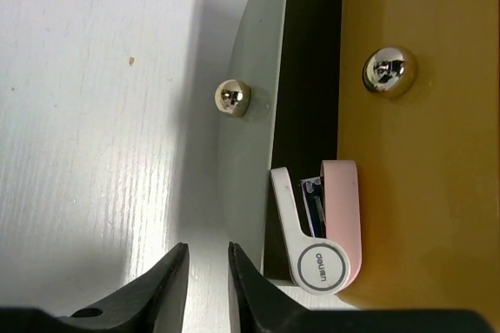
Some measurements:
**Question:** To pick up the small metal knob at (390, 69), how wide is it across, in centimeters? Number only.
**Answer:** 2.2

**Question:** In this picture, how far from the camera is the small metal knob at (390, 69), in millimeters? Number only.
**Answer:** 148

